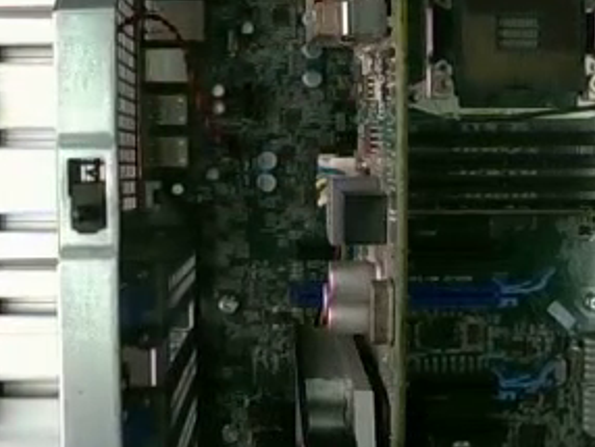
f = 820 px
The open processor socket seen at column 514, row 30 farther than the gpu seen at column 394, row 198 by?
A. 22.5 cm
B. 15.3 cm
A. 22.5 cm
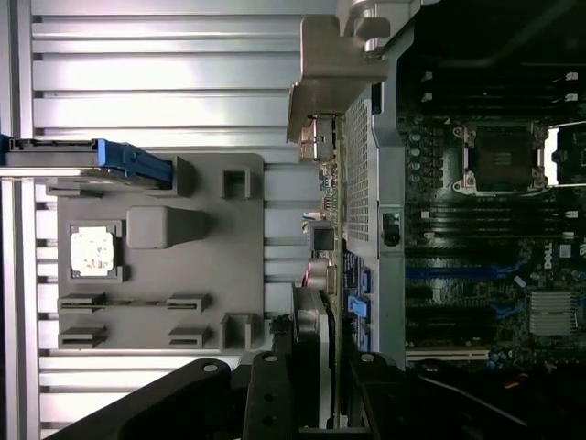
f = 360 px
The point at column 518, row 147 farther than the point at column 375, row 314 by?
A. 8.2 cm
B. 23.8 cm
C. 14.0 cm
C. 14.0 cm
